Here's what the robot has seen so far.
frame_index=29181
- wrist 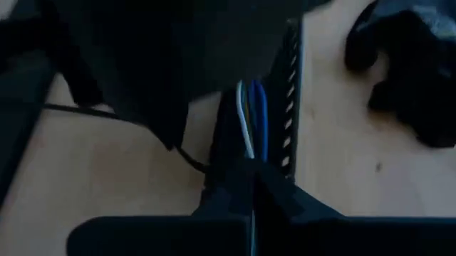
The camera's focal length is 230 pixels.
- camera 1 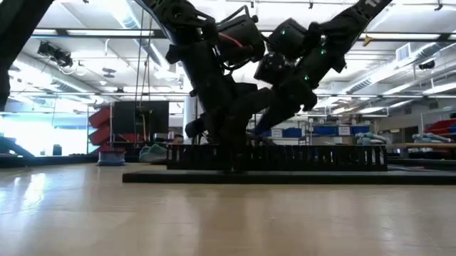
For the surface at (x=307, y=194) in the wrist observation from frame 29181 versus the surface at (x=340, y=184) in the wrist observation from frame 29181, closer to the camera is the surface at (x=307, y=194) in the wrist observation from frame 29181.
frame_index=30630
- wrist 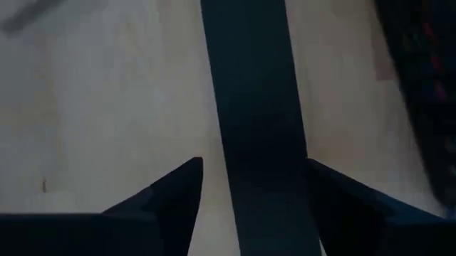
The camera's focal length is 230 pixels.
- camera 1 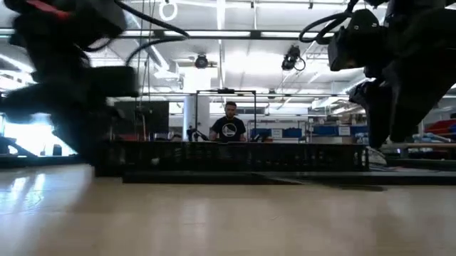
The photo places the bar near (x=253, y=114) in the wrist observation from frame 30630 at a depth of 14.8 centimetres.
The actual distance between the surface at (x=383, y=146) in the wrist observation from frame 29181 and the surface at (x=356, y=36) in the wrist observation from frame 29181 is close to 10.7 centimetres.
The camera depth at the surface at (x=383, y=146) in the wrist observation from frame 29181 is 19.7 centimetres.
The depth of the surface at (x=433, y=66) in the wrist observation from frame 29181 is 16.8 centimetres.
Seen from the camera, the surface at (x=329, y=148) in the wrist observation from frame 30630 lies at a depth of 14.4 centimetres.
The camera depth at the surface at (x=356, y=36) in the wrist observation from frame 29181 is 21.9 centimetres.
